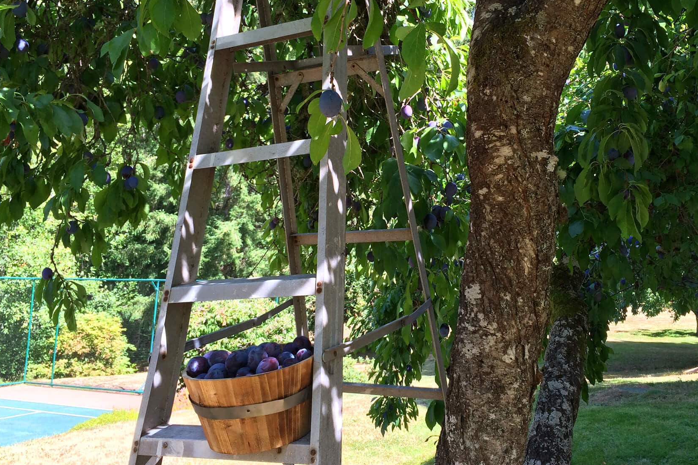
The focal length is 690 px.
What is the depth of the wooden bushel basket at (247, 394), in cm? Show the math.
Endpoints: (189, 397), (312, 378)
Real size: about 26.7 cm
Size in the image = sqrt((312 - 189)^2 + (397 - 378)^2) = 124 px
Distance from the camera = focal length * real size / size in the image = 690 * 26.7 / 124 = 148.6 cm
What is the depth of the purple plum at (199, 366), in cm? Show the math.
Endpoints: (186, 366), (209, 366)
Real size: about 5.5 cm
Size in the image = 209 - 186 = 23 px
Distance from the camera = focal length * real size / size in the image = 690 * 5.5 / 23 = 165.0 cm
